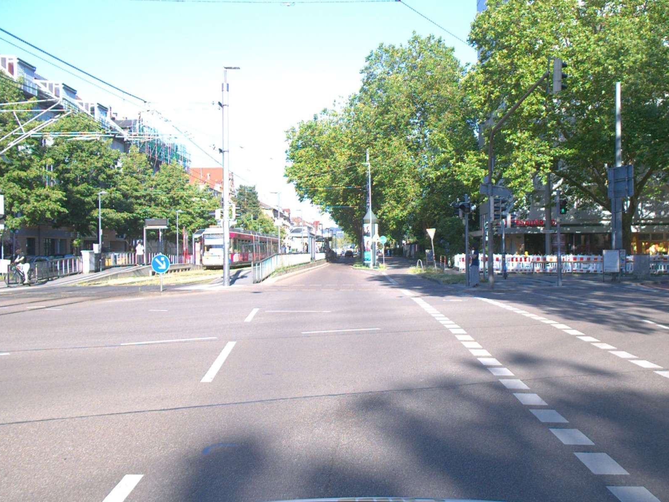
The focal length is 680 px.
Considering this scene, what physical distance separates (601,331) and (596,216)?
48455mm

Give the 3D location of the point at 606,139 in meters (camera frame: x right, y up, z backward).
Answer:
(13.89, 5.44, -34.08)

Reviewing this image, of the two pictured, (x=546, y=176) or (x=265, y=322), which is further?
(x=546, y=176)

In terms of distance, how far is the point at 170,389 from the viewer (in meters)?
7.10

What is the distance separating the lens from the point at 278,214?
133 feet

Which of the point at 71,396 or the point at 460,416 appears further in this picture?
the point at 71,396

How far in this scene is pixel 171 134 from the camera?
90.3 feet

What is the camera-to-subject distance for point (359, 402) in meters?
6.59

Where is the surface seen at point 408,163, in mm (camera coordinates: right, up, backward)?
(6812, 7665, -61601)

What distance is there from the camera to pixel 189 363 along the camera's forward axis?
8581 millimetres

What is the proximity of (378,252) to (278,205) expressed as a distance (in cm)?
2380

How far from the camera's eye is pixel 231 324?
12.6m

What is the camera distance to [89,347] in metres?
9.91

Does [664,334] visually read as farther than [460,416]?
Yes

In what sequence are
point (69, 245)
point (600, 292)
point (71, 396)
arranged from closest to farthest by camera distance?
point (71, 396), point (600, 292), point (69, 245)

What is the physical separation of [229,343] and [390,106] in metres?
60.0

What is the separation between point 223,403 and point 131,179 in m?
73.4

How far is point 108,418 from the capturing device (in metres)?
5.95

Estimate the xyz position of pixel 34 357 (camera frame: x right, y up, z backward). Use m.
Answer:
(-4.02, -1.35, -9.18)

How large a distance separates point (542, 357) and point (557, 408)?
2.87 meters

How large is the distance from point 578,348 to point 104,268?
120 feet

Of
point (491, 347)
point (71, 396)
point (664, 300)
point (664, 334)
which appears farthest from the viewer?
point (664, 300)

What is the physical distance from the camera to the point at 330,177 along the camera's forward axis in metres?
76.3
